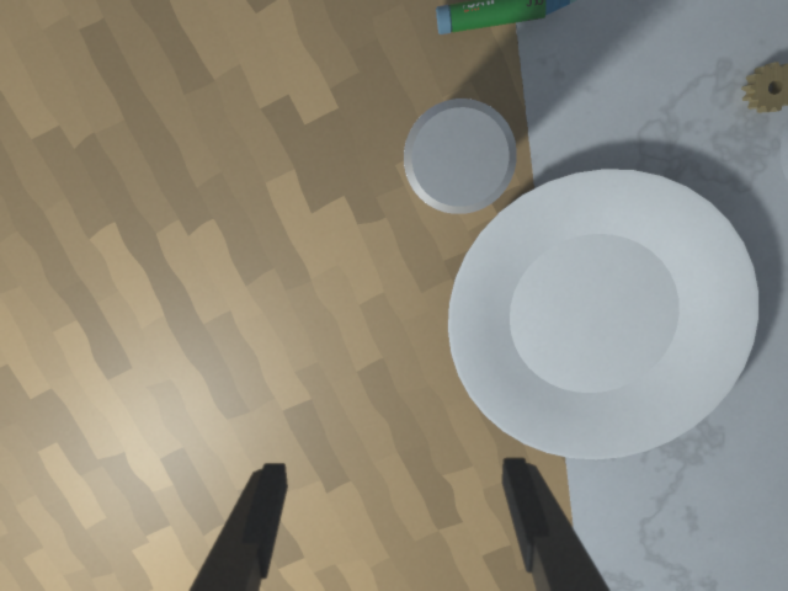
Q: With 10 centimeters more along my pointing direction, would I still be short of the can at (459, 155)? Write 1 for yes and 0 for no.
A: 1
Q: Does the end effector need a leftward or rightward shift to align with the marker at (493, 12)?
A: Right
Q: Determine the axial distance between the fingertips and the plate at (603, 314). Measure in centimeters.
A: 26.4 centimeters
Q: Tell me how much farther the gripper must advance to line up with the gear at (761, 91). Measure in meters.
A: 0.268 meters
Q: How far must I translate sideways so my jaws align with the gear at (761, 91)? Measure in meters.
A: 0.232 meters right
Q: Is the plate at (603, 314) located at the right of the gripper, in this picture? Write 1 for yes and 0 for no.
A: 1
